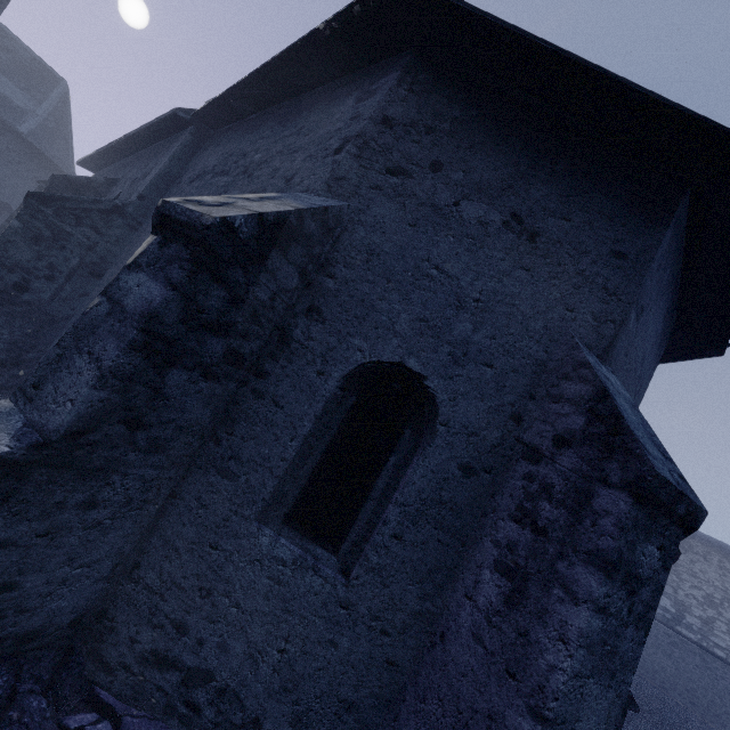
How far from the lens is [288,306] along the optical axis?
11.4 ft

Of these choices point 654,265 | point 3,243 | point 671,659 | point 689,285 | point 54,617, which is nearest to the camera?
point 54,617

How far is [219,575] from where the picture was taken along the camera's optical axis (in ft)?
10.4

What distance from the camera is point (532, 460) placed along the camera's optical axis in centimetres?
314

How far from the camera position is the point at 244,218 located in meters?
2.65

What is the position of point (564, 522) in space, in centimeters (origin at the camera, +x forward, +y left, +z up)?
(266, -145, -115)

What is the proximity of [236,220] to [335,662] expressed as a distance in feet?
11.8

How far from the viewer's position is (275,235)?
9.73 feet

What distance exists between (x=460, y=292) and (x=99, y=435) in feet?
10.5

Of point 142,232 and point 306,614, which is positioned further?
point 142,232

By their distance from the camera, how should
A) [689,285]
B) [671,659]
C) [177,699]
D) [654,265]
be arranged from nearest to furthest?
[177,699] → [654,265] → [689,285] → [671,659]

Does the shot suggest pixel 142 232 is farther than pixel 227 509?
Yes

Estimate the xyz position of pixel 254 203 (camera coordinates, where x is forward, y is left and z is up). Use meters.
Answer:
(3.03, 0.91, 1.34)

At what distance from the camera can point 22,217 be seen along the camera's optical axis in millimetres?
6598

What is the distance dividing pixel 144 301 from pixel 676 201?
513 cm

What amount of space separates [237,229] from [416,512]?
2.75 m

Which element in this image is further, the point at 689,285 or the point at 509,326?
the point at 689,285

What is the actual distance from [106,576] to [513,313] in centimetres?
427

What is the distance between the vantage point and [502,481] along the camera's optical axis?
128 inches

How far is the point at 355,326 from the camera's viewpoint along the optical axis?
3561mm

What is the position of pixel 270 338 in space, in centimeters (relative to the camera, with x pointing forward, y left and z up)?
(353, 91, 26)

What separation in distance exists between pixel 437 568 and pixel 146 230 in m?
7.86

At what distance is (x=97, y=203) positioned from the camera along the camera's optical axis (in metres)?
7.24
